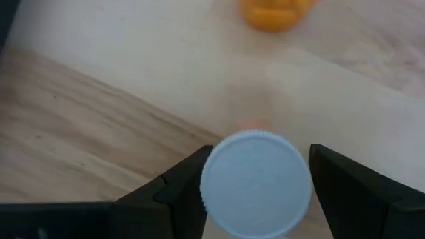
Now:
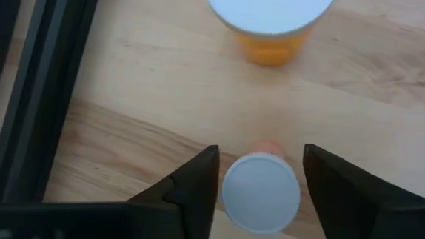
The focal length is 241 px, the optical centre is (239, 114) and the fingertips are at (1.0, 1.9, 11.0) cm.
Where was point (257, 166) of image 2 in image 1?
[254, 147]
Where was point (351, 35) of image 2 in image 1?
[367, 5]
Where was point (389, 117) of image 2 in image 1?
[396, 106]
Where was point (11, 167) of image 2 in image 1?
out of view
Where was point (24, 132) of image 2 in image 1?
out of view
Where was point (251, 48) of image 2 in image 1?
[250, 5]
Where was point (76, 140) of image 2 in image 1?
[13, 101]
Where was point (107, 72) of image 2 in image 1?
[62, 17]
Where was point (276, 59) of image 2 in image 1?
[278, 24]
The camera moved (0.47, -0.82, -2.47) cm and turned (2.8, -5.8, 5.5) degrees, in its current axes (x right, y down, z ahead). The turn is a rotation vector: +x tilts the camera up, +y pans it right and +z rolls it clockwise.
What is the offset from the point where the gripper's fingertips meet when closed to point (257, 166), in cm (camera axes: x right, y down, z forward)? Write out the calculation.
In image 1: (254, 147)
Lens distortion: small
With the camera's turn undone = (254, 147) rotated by (-2.8, 5.8, -5.5) degrees = (283, 157)
Disparity in x = 283 - 257 = 26 px
Pixels from centre = 283 - 239 = 44 px
Depth = (focal length × move right - pixels from centre × move ahead) / disparity = (241 × 0.47 - 44 × (-2.47)) / 26 = (113.27 - (-108.68)) / 26 = 221.95 / 26 = 8.5 cm
Right of the camera = (x - centre x) × depth / focal length = (257 - 239) × 8.5 / 241 = 0.6 cm
Down from the camera = (y - centre y) × depth / focal length = (166 - 114) × 8.5 / 241 = 1.8 cm
From the fingertips = (right, down, depth) - fingertips = (0.6, 1.8, 8.5) - (1.0, 1.9, 11.0) = (-0.4, -0.1, -2.5) cm
Would the fingertips close on that exact spot? yes
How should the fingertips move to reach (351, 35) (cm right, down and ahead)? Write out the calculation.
In image 1: (367, 5)
Lens distortion: small
With the camera's turn undone = (367, 5) rotated by (-2.8, 5.8, -5.5) degrees = (386, 0)
Disparity in x = 386 - 351 = 35 px
Pixels from centre = 386 - 239 = 147 px
Depth = (focal length × move right - pixels from centre × move ahead) / disparity = (241 × 0.47 - 147 × (-2.47)) / 35 = (113.27 - (-363.09)) / 35 = 476.36 / 35 = 13.6 cm
Right of the camera = (x - centre x) × depth / focal length = (351 - 239) × 13.6 / 241 = 6.3 cm
Down from the camera = (y - centre y) × depth / focal length = (35 - 114) × 13.6 / 241 = -4.5 cm
From the fingertips = (right, down, depth) - fingertips = (6.3, -4.5, 13.6) - (1.0, 1.9, 11.0) = (5.3, -6.4, 2.6) cm
Would the fingertips close on that exact spot? no
